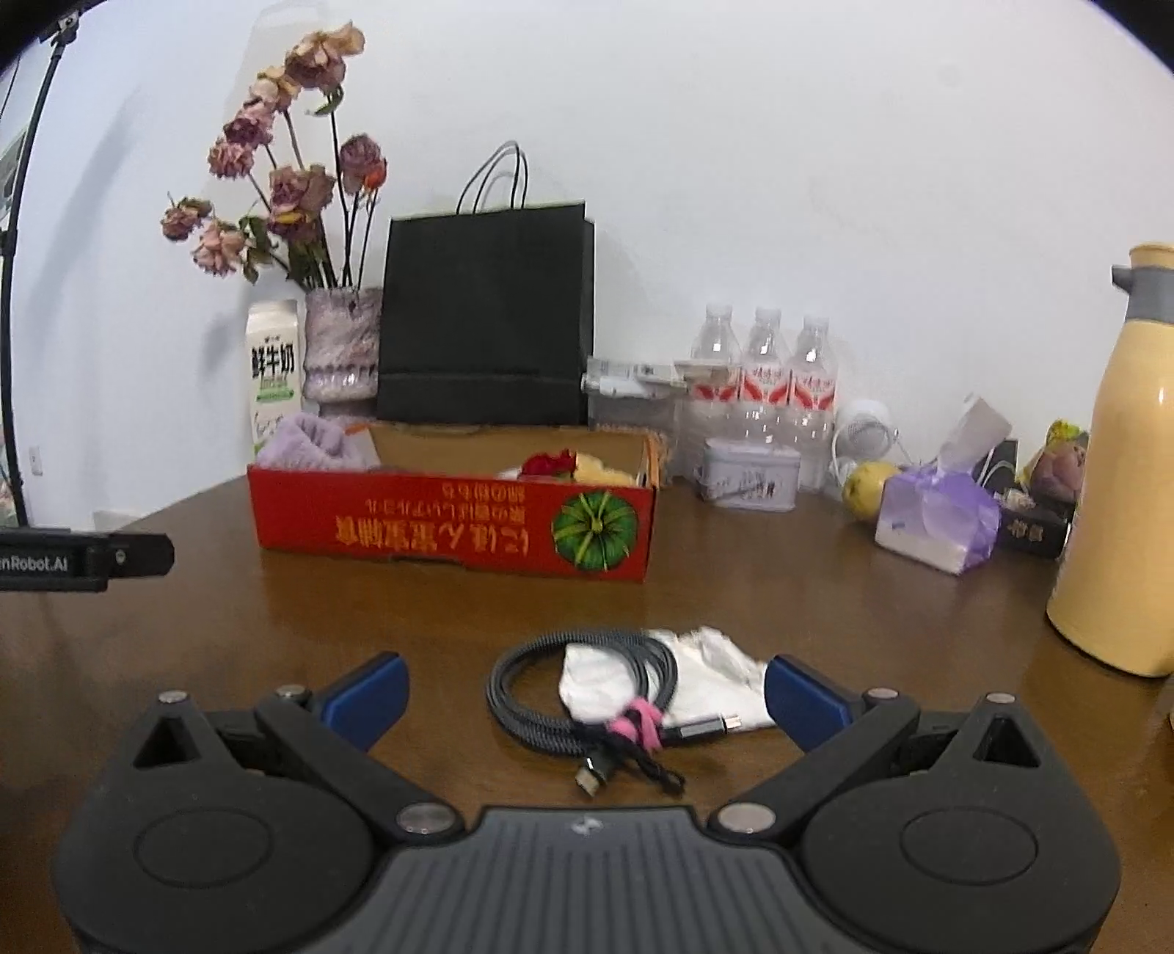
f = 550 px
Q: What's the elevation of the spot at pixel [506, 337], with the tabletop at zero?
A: about 16.8 cm
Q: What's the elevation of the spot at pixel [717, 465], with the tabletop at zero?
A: about 4.3 cm
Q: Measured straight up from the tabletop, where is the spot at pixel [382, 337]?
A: about 17.2 cm
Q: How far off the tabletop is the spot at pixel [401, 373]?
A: about 12.6 cm
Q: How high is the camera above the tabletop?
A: about 16.1 cm
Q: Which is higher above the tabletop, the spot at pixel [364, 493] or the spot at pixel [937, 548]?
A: the spot at pixel [364, 493]
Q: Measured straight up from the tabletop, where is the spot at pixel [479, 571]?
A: about 0.0 cm
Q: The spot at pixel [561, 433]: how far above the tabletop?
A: about 6.6 cm
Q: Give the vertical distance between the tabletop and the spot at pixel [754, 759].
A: about 0.0 cm
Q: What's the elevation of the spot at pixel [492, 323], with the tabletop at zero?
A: about 18.4 cm
